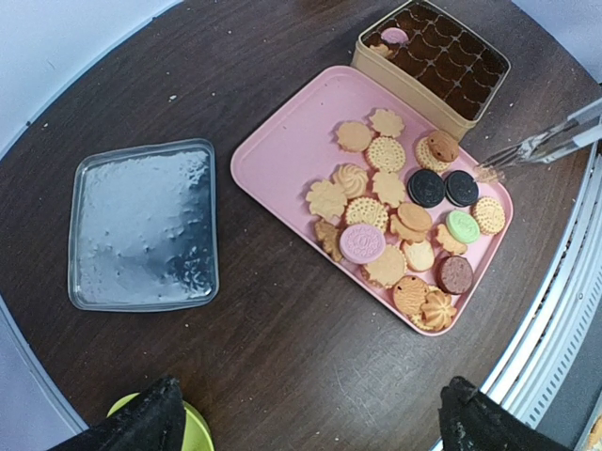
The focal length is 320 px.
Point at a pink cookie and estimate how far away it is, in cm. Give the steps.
Pixel: (362, 243)
Edges: (340, 243), (385, 243)
Size in the image = 385 − 340 = 45 px
True size ≈ 4.4 cm
Depth = focal length × true size / size in the image = 320 × 4.4 / 45 = 31.3 cm
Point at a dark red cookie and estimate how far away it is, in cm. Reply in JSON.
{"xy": [454, 272], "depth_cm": 31.9}
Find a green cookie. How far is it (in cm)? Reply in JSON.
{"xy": [463, 225], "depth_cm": 33.3}
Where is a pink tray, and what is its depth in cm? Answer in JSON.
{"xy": [292, 152], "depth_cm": 35.1}
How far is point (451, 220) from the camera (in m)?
0.333
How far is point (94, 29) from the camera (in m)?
0.341
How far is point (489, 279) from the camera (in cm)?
34.1
